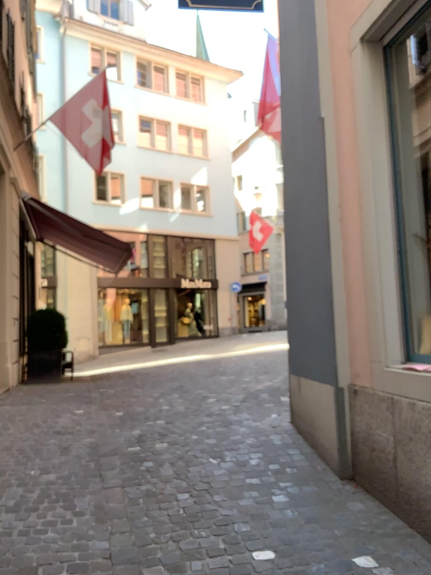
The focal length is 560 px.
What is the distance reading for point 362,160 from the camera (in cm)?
347

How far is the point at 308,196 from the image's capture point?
4.23 metres

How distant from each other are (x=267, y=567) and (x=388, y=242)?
1.90m

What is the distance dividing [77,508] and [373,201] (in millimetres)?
2548

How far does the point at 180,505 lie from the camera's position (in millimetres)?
3323

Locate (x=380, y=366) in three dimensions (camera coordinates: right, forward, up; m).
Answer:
(0.97, 3.31, -0.47)

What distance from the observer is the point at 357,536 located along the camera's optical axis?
288cm

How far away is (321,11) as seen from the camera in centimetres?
394

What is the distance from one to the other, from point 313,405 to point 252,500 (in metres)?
1.12

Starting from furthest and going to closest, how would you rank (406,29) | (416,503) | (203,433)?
(203,433) > (406,29) > (416,503)

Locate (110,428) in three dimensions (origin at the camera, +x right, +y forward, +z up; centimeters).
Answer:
(-91, 487, -123)

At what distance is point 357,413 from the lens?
3.61m

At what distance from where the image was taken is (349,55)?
3.61 m

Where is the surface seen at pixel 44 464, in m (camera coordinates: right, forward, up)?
(-1.23, 3.99, -1.26)

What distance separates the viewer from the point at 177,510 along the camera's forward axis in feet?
10.7

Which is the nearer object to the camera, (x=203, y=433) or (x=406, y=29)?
(x=406, y=29)

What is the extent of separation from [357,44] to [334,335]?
1.90 meters

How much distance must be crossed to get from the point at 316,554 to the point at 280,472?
109cm

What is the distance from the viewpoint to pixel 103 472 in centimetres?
387

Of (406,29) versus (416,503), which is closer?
(416,503)

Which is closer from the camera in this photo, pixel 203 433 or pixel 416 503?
pixel 416 503

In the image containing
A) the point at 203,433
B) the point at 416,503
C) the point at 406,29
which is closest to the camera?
the point at 416,503

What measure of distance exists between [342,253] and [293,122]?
122 centimetres
